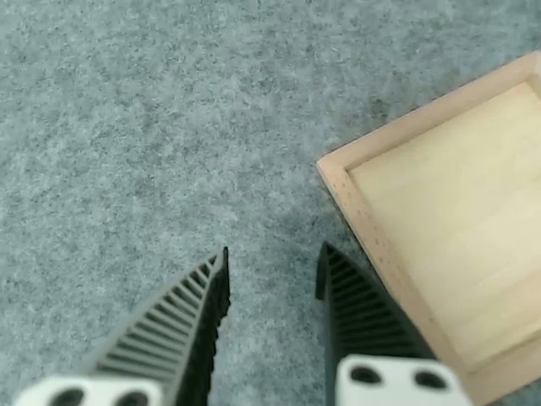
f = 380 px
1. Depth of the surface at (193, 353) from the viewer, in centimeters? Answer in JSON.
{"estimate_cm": 8.3}
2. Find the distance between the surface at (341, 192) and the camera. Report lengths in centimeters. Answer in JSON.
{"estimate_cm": 17.8}
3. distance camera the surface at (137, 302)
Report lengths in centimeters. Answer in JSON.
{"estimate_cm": 18.1}
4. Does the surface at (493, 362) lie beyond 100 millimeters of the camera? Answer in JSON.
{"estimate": true}
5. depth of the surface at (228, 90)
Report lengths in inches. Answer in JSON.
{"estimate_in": 8.1}
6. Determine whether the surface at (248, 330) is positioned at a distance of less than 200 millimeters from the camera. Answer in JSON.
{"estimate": true}
